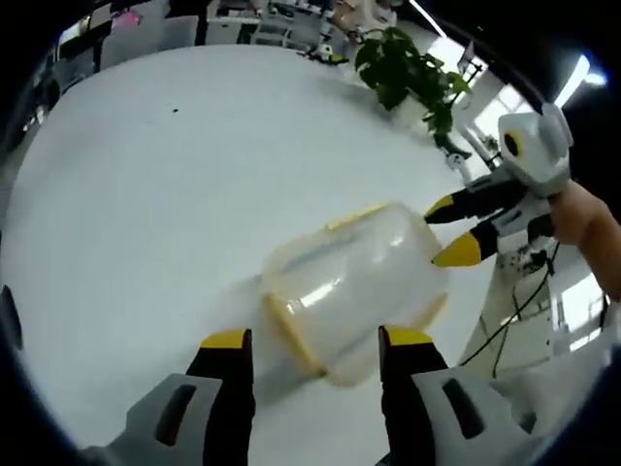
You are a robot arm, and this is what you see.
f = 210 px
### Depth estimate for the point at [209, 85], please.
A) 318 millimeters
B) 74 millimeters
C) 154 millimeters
A

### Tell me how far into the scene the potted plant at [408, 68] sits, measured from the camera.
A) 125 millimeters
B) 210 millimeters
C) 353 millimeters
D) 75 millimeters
C

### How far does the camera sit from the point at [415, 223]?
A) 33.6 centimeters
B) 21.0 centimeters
B

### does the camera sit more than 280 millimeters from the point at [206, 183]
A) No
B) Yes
A

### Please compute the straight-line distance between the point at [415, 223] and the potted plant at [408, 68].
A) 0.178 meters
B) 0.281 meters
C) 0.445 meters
C

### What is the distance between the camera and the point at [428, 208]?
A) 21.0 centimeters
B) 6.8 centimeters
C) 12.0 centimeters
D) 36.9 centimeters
D

